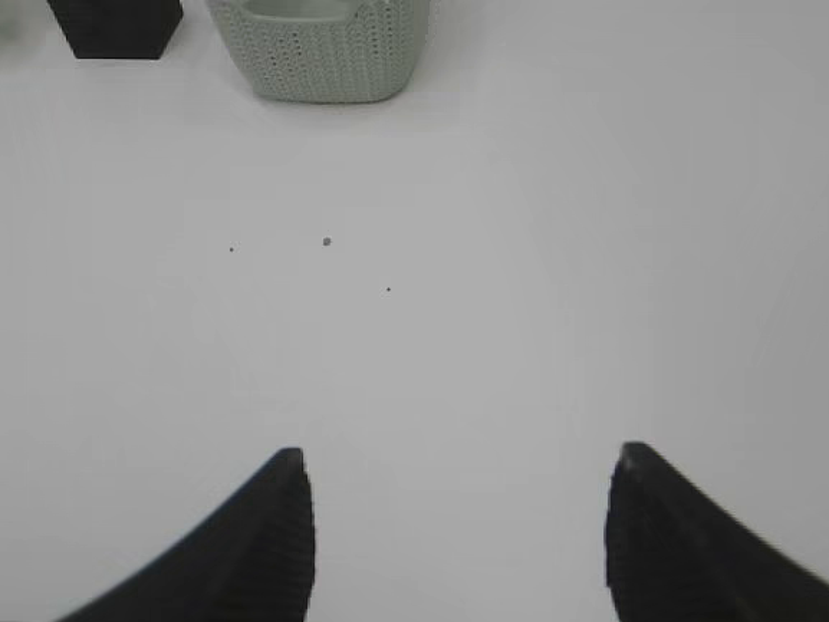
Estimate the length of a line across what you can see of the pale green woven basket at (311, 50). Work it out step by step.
Real size ~ 13.6 cm
Edge pixels: (230, 51), (420, 51)
Size in the image = 420 - 230 = 190 px
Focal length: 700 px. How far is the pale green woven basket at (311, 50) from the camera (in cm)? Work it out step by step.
Distance = focal length * real size / size in the image = 700 * 13.6 / 190 = 50.1 cm
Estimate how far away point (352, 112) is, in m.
0.533
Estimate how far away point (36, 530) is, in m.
0.345
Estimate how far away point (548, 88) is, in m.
0.544
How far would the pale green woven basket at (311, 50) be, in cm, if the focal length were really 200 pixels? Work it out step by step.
Distance = focal length * real size / size in the image = 200 * 13.6 / 190 = 14.3 cm
